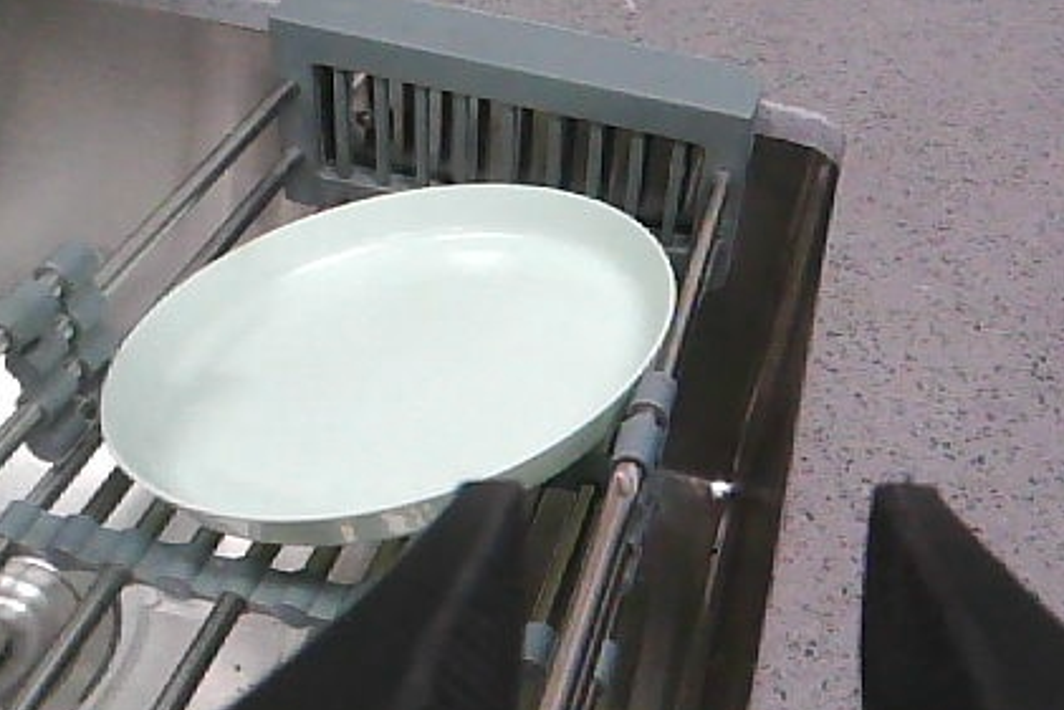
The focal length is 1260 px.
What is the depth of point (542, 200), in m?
0.471
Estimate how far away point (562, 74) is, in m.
0.484
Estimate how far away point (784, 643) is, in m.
0.288
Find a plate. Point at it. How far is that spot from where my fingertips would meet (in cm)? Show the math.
Where the fingertips would meet: at (703, 572), depth ≈ 12.0 cm
Plate: at (398, 349), depth ≈ 43.1 cm
Ahead = object depth - fingertip depth = 43.1 - 12.0 = 31.1 cm
Right of the fingertips ≈ -10.4 cm
Down from the fingertips ≈ 0.1 cm
Distance = sqrt(ahead^2 + right^2 + down^2) = sqrt(31.1^2 + (-10.4)^2 + 0.1^2) = 32.8 cm
